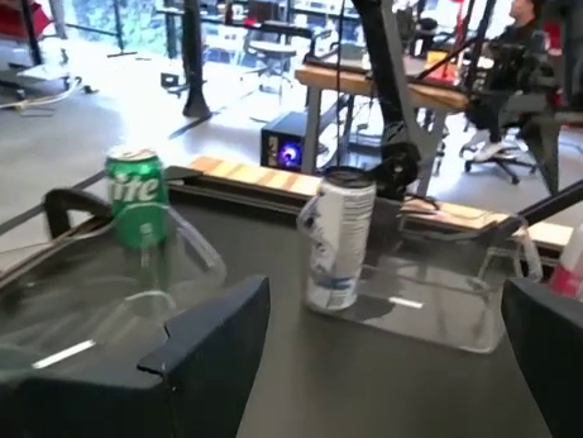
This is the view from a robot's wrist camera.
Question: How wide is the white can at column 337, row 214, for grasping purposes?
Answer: Looks like 3 inches.

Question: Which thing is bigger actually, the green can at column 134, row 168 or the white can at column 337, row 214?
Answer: I think the white can.

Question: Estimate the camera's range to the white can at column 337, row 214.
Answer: Looks like 17 inches.

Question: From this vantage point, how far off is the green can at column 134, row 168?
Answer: Its depth is about 19 inches.

